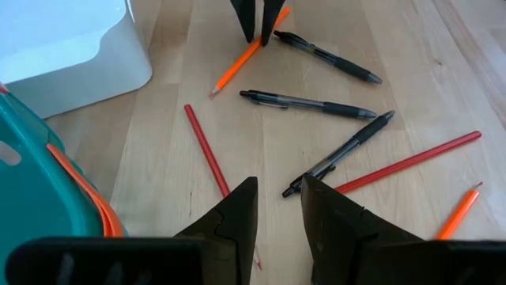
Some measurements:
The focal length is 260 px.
Input: Which side of the gripper, right or left, faces away from the red pencil seen at x=473, y=135 in the camera image? Answer in JSON.
Output: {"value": "left"}
Input: Along the image's horizontal, which way should someone push the orange pencil seen at x=254, y=47 to move it toward the red pencil seen at x=473, y=135, right or left? Answer in JSON.
Output: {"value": "right"}
